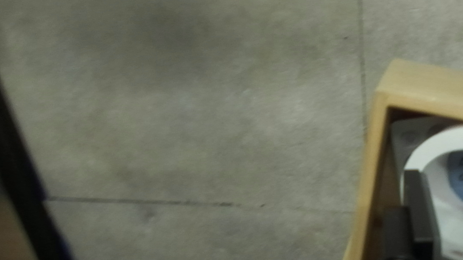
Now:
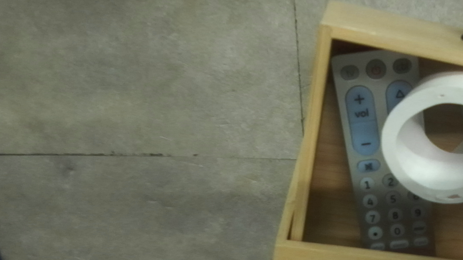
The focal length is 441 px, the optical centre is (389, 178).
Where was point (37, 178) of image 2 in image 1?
[123, 222]
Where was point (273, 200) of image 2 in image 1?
[335, 253]
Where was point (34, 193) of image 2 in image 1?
[119, 236]
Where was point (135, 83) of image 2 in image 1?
[211, 136]
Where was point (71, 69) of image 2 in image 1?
[156, 123]
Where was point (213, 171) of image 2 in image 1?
[279, 221]
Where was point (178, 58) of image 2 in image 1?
[251, 113]
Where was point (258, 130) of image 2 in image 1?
[323, 183]
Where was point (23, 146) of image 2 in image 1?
[113, 193]
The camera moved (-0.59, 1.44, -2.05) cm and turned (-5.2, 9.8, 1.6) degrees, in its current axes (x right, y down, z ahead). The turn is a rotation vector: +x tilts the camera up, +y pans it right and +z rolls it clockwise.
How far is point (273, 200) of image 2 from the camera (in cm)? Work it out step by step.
Match in image 1: (335, 253)
Lens distortion: small
Without the rotation = (335, 253) rotated by (5.2, -9.8, -1.6) degrees = (259, 217)
Disparity in y = 217 - 200 = 17 px
Pixels from centre = 217 - 178 = 39 px
Depth = (focal length · move down - pixels from centre · move ahead) / disparity = (441 · 1.44 - 39 · (-2.05)) / 17 = (635.04 - (-79.95)) / 17 = 714.99 / 17 = 42.1 cm
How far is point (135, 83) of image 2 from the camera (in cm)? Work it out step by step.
Match in image 1: (211, 136)
Lens distortion: small
Without the rotation = (211, 136) rotated by (5.2, -9.8, -1.6) degrees = (111, 96)
Disparity in x = 111 - 135 = -24 px
Pixels from centre = 111 - 389 = -278 px
Depth = (focal length · move right - pixels from centre · move ahead) / disparity = (441 · (-0.59) - (-278) · (-2.05)) / (-24) = (-260.19 - 569.9) / (-24) = -830.09 / (-24) = 34.6 cm
